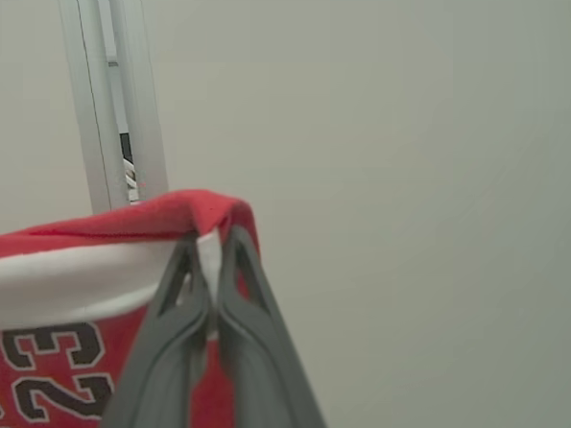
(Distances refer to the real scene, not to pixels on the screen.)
The direct distance between the point at (144, 97) and the point at (449, 142) works out to two hundred eighty millimetres.
In camera coordinates, the point at (299, 313) has a depth of four hundred sixty-seven millimetres.
From where the picture was taken, the point at (449, 142) is about four hundred forty-seven millimetres away.
Measured in 3D, the distance from the point at (347, 50) to the point at (420, 222) is one hundred sixty-nine millimetres.
